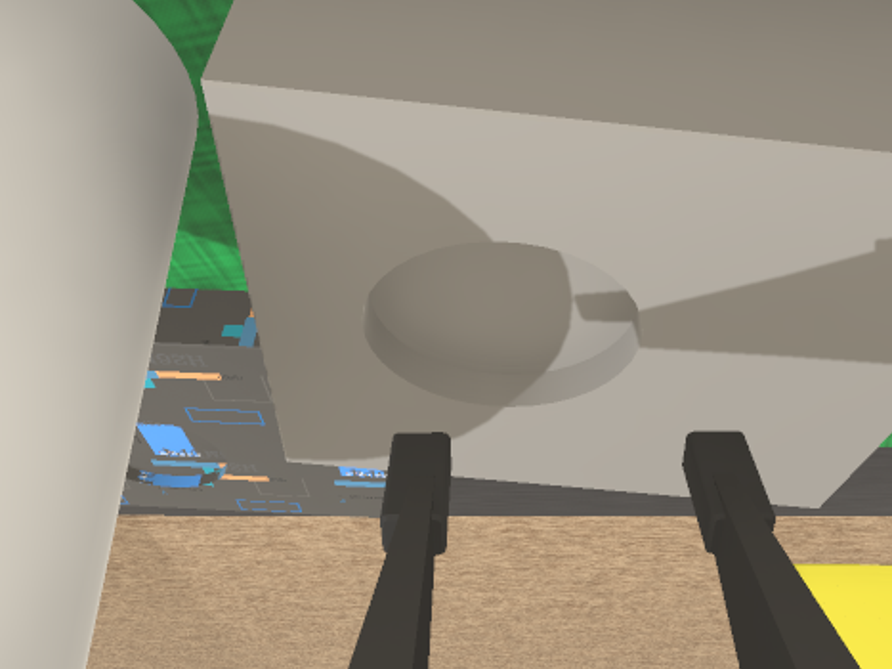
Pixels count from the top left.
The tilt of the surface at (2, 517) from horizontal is 83 deg.
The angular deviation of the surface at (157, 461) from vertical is 90 deg.
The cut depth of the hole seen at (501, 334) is 0.7 centimeters.
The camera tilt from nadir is 55 deg.
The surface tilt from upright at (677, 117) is 0 deg.
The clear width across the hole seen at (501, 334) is 4.6 centimeters.
